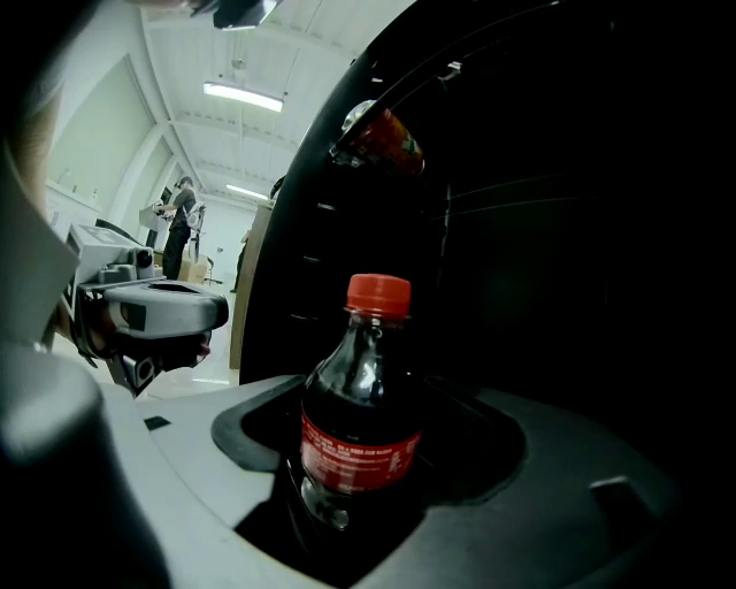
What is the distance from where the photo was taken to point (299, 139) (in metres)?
2.46

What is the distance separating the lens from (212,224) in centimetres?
429.1

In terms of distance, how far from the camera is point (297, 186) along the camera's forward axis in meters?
0.19

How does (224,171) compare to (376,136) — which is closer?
(376,136)

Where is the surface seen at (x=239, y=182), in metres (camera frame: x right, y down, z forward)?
(-3.375, -2.918, 3.592)

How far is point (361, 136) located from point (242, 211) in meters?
6.54

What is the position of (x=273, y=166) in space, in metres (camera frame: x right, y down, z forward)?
(-2.172, -2.914, 3.253)

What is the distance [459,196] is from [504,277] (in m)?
0.20

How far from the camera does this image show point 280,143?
2426 mm

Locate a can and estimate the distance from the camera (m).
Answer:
(385, 136), 0.170 m

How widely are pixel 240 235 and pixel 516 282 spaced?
650.5cm

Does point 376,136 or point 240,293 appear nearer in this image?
point 376,136

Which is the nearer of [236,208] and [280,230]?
[280,230]

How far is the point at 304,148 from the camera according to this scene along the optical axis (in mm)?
186

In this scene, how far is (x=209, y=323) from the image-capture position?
0.10m

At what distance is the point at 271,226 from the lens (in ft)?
0.59

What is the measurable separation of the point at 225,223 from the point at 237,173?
1821mm

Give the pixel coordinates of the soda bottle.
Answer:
(357, 450)

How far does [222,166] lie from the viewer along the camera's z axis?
122.75 inches
